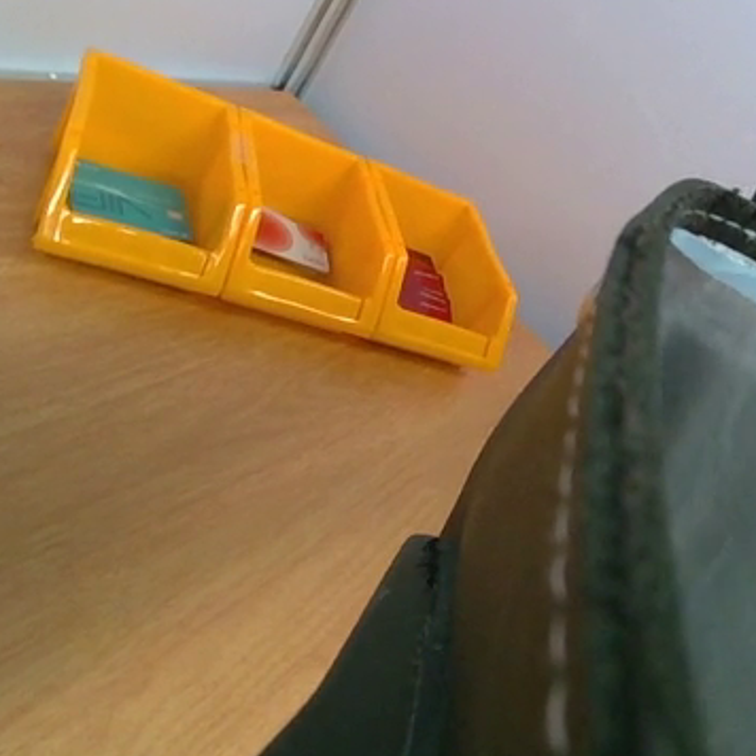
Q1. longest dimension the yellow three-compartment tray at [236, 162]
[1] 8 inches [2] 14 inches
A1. [2] 14 inches

